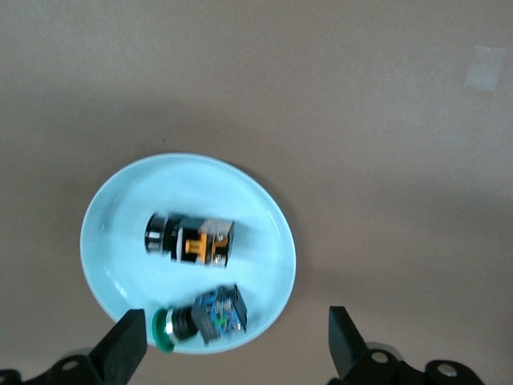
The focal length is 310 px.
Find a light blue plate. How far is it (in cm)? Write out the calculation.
Position in the image: (127, 278)
Edge pixels: (96, 193), (281, 311)
Span in the image = sqrt((281 - 96)^2 + (311 - 193)^2) = 219 px
True span ≈ 18.6 cm
Depth = focal length * true span / span in the image = 310 * 18.6 / 219 = 26.3 cm
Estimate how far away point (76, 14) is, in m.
0.235
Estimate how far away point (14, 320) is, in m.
0.315
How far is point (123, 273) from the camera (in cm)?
28.8
